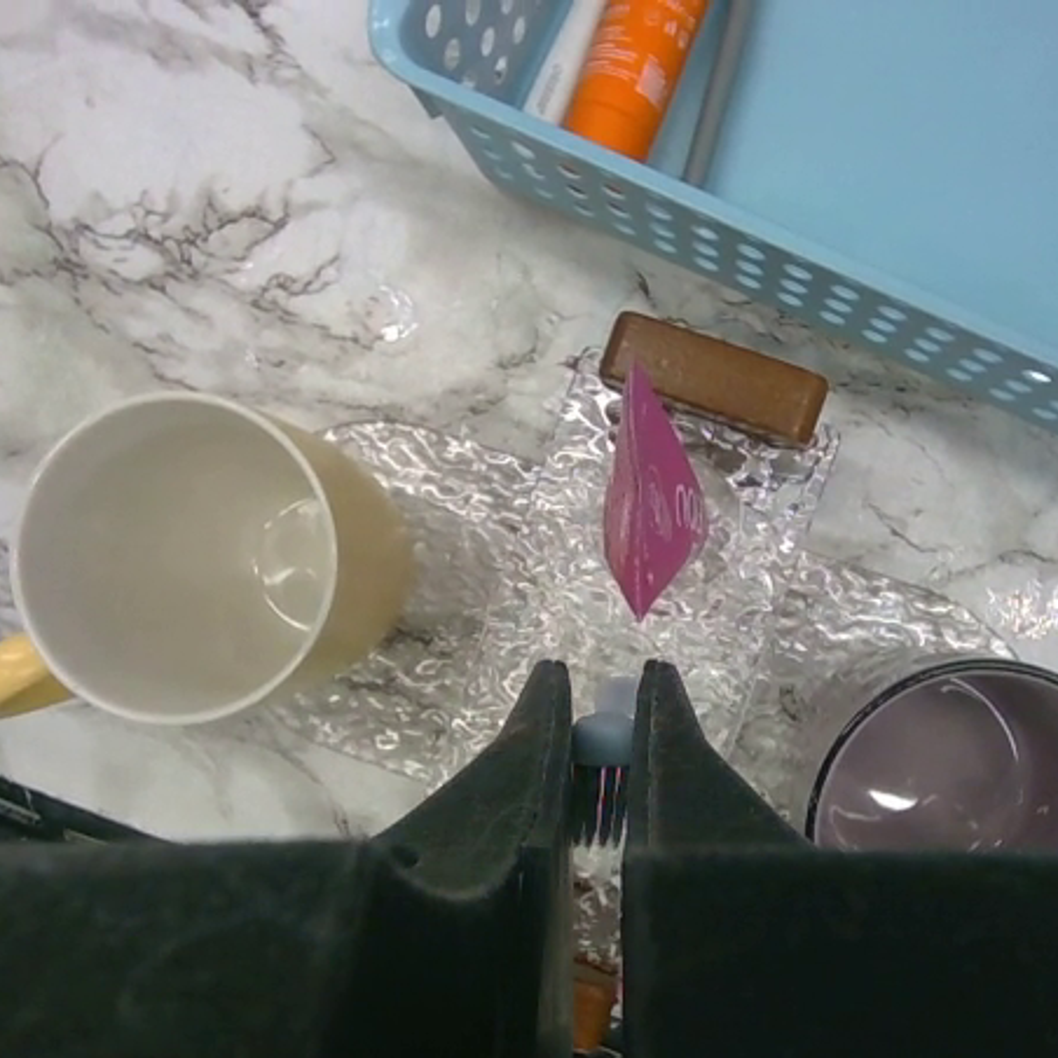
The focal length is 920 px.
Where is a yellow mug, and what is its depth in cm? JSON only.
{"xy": [209, 560], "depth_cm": 28.8}
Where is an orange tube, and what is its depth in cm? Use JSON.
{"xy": [640, 47], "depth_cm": 29.1}
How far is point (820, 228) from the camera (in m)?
0.313
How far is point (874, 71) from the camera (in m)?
0.315
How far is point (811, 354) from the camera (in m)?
0.318
